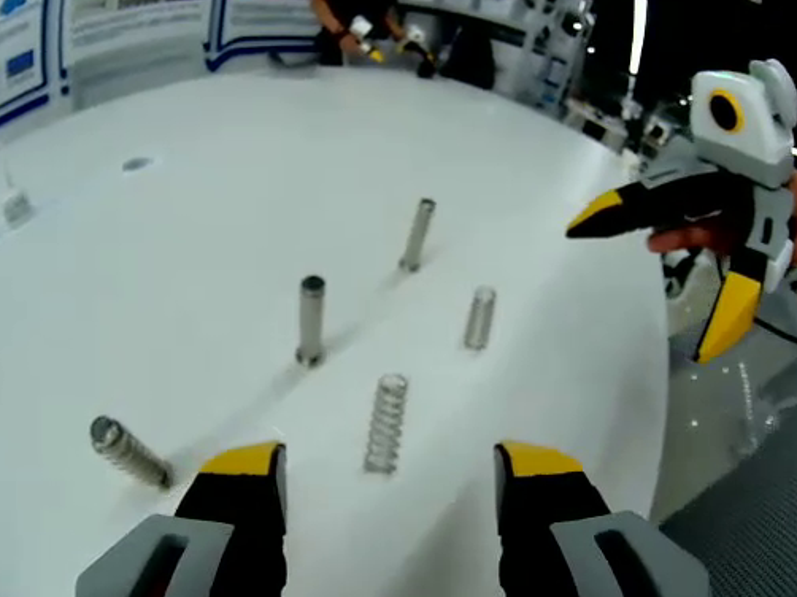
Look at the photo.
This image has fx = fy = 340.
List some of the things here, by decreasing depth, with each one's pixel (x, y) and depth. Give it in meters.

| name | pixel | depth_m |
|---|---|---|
| metal cylinder pin | [410, 259] | 0.253 |
| metal cylinder pin | [477, 332] | 0.217 |
| metal cylinder pin | [310, 351] | 0.175 |
| metal spring | [385, 431] | 0.162 |
| metal spring | [150, 459] | 0.101 |

